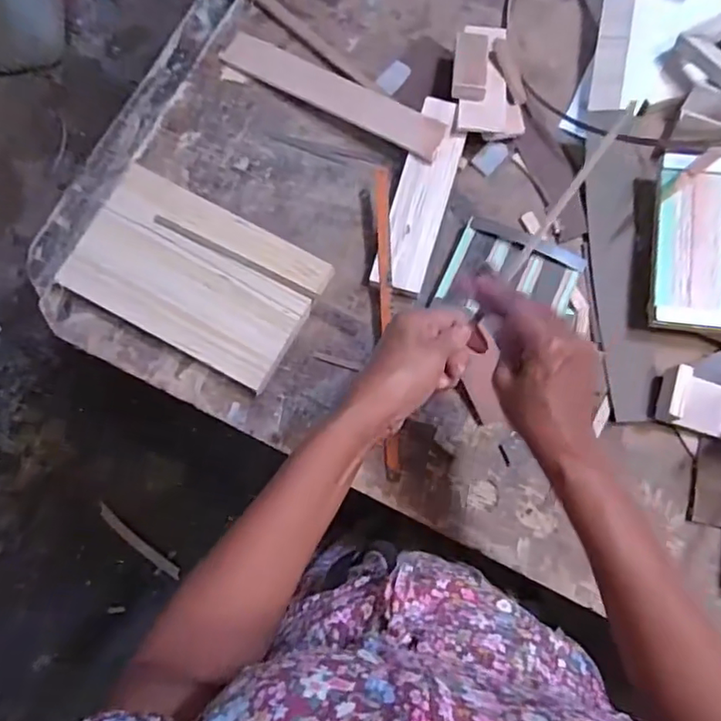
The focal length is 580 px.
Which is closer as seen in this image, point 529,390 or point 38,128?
point 529,390

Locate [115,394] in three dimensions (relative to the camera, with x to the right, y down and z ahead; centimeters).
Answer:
(-56.8, 8.7, 139.5)

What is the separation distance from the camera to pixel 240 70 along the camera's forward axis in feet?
2.162

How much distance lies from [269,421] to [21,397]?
1092mm

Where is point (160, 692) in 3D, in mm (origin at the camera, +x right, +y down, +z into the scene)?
(-113, 190, 326)

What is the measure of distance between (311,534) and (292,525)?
18mm

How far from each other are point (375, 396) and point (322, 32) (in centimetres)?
48.6

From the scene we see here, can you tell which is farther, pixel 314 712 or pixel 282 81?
pixel 282 81

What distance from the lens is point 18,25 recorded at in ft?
4.748

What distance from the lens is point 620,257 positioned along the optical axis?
0.579 meters

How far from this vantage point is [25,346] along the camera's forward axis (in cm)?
142.5

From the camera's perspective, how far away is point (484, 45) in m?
0.607

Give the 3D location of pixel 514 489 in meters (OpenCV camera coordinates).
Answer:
(0.148, 0.123, 0.533)

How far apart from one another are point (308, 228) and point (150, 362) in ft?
0.680

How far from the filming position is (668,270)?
0.544m

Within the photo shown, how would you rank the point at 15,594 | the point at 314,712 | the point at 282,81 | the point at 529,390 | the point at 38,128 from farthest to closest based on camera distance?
1. the point at 38,128
2. the point at 15,594
3. the point at 282,81
4. the point at 529,390
5. the point at 314,712

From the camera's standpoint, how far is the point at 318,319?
583 mm

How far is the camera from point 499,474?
1.760 ft

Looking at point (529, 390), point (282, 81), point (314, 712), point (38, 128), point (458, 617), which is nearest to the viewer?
point (314, 712)

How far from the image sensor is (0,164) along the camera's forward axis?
1564 millimetres

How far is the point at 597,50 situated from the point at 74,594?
4.981ft

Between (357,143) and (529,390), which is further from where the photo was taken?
(357,143)

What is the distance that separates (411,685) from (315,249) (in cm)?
45.0
